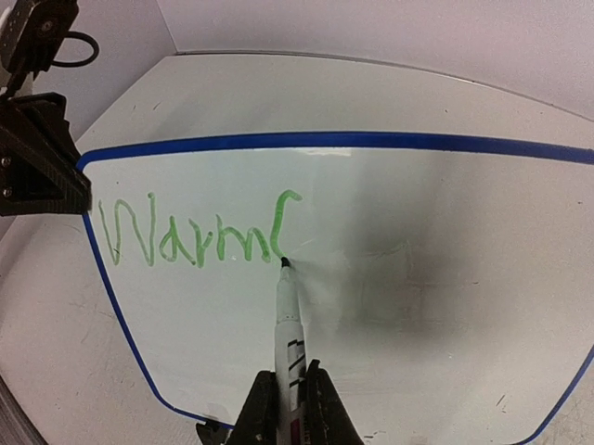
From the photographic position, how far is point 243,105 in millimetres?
484

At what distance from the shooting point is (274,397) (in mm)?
77

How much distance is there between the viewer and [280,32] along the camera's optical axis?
1.866ft

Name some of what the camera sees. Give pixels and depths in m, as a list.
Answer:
- white marker [289,320]: 0.110 m

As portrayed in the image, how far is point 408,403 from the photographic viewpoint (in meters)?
0.16

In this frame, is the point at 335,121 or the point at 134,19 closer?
the point at 335,121

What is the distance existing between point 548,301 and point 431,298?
0.200 ft

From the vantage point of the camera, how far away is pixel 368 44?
0.51m

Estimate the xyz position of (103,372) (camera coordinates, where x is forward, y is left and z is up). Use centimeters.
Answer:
(27.4, 19.7, -15.6)

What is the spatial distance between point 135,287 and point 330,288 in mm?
114

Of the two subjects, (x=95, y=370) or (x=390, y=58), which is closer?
(x=95, y=370)

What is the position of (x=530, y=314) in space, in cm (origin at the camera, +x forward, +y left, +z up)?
(11.8, -11.3, -4.2)

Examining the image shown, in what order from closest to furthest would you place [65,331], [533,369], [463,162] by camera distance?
[463,162], [533,369], [65,331]

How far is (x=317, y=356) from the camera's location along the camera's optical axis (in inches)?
6.19

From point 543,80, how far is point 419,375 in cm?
52.5

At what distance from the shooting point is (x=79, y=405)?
10.03 inches

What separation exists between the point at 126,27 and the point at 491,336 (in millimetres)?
841

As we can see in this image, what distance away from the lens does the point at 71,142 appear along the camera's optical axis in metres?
0.16
